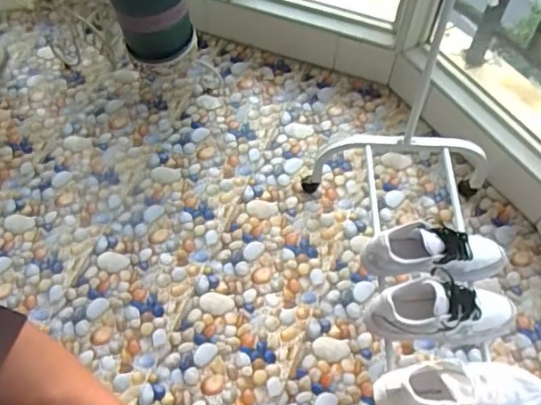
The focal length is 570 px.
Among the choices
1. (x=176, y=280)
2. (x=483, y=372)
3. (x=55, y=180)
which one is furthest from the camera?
(x=55, y=180)

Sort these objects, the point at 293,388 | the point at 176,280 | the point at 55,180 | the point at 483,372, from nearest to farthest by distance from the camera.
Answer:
the point at 483,372
the point at 293,388
the point at 176,280
the point at 55,180

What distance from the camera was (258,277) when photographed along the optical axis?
4.723ft

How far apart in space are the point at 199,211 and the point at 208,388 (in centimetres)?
47.1

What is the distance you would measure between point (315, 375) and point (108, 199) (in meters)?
0.739

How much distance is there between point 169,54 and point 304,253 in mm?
675

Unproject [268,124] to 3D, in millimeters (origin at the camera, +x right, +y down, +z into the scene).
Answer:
(-8, -233, 1688)

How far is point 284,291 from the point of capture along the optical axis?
1.416 meters

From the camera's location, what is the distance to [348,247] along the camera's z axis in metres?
1.474

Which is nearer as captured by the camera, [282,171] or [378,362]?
[378,362]

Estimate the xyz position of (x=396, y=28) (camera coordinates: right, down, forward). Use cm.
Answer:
(34.9, -49.0, 161.4)

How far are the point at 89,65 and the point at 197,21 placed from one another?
38.0 centimetres

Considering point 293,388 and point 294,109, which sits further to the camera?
point 294,109

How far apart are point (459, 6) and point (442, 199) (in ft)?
1.662

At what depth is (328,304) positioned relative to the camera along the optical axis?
4.541ft

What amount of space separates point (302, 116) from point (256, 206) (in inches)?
13.42

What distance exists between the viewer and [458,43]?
1612mm

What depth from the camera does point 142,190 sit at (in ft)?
5.198

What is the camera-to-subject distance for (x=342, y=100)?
68.09 inches

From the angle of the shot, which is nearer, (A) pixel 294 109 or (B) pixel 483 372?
(B) pixel 483 372

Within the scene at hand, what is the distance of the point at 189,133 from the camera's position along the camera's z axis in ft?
5.435

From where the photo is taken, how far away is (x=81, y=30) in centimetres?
172.9

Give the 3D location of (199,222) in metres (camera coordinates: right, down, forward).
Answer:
(-0.193, 0.054, 1.518)
